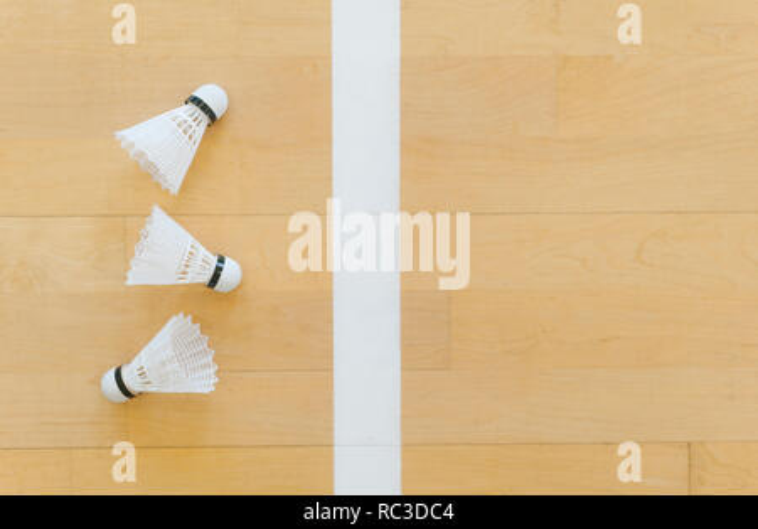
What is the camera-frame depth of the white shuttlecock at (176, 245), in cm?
154.4
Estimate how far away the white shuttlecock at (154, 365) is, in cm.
155.0
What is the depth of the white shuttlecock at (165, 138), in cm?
155.2
